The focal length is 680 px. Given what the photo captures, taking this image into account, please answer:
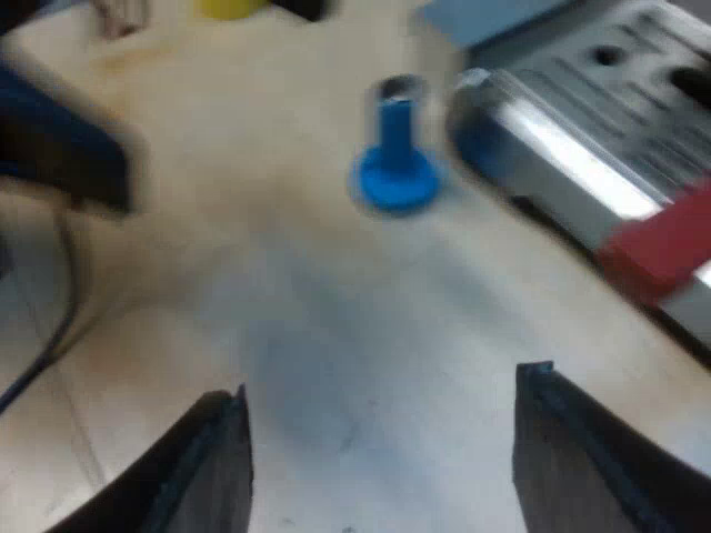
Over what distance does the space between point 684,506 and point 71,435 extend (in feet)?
1.010

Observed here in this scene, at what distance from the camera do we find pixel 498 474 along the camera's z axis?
299 millimetres

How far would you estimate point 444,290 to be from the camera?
358 mm

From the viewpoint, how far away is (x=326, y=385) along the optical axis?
1.081ft

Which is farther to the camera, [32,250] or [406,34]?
[406,34]

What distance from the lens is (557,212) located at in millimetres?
347

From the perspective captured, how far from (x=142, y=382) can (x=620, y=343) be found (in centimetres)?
23.5

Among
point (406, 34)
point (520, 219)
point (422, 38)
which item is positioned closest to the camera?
point (520, 219)

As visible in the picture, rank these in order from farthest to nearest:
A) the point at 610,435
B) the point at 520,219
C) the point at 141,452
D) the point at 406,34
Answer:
1. the point at 406,34
2. the point at 520,219
3. the point at 141,452
4. the point at 610,435

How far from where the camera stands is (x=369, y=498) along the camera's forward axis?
296mm

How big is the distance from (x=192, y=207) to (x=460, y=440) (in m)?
0.210

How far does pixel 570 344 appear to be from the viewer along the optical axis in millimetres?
334

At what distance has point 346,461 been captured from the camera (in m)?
0.307

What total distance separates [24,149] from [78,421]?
0.193 m

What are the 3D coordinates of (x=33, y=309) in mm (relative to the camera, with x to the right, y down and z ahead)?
(-178, 16, 367)

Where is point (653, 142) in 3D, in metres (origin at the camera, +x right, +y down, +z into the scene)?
(0.140, -0.066, 0.333)

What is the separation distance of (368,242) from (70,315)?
6.46 inches

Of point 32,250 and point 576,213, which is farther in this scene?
point 32,250

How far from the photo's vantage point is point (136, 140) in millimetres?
442

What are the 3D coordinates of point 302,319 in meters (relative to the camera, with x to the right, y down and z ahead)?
(-0.033, 0.021, 0.353)

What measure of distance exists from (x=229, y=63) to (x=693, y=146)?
309mm

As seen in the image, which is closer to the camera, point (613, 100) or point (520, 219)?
point (613, 100)

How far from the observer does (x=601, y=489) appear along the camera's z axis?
0.085 m
